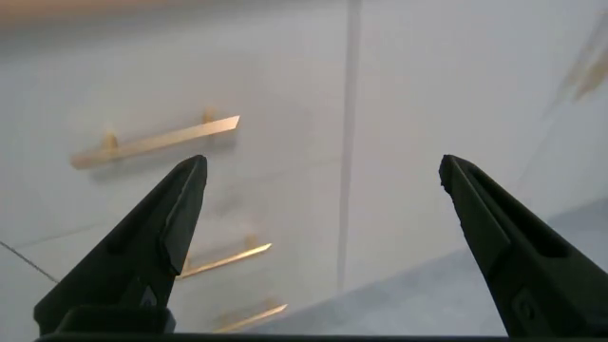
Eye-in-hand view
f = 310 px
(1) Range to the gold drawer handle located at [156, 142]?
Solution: That's 11.5 in.
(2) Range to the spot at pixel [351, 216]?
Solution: That's 18.7 in.
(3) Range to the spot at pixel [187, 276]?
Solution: That's 17.3 in.
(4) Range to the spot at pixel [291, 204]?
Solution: That's 16.3 in.
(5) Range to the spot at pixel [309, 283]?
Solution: That's 22.6 in.
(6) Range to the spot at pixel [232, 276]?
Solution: That's 18.9 in.
